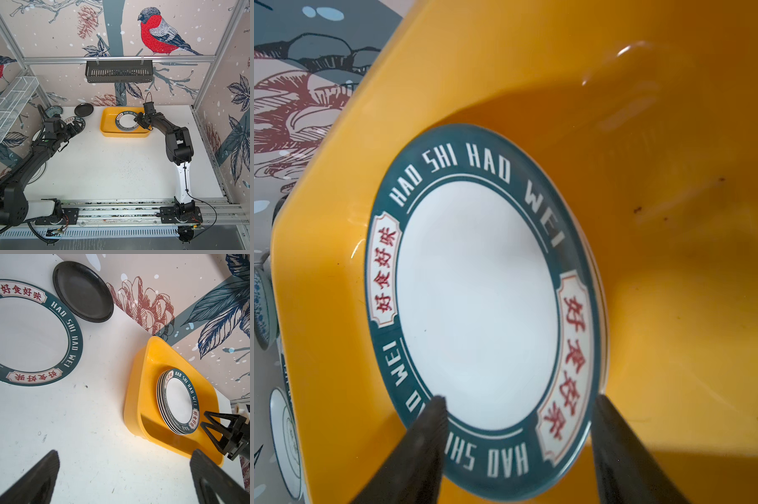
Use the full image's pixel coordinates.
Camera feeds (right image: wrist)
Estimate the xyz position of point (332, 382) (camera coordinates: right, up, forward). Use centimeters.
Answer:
(-15.8, -11.2, 27.0)

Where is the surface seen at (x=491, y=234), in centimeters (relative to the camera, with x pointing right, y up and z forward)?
(-0.7, 0.8, 14.7)

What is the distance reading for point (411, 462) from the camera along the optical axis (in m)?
0.068

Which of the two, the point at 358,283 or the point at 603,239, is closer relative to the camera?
the point at 603,239

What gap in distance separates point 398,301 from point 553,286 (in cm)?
13.1

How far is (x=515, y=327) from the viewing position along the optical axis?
0.144m

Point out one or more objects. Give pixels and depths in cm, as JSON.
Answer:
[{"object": "top plate", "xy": [475, 305], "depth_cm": 16.1}]

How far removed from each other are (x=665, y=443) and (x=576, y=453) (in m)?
0.045

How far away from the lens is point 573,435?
4.52 inches

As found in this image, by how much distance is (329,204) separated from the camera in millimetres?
217

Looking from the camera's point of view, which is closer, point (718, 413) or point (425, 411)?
point (425, 411)

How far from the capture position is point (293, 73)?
0.244 metres

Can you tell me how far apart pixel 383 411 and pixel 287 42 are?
0.304 metres

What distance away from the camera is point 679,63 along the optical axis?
0.104m

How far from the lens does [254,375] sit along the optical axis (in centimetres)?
59.6

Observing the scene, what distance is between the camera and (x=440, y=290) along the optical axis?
0.179 meters

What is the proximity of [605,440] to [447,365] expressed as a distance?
0.121 m
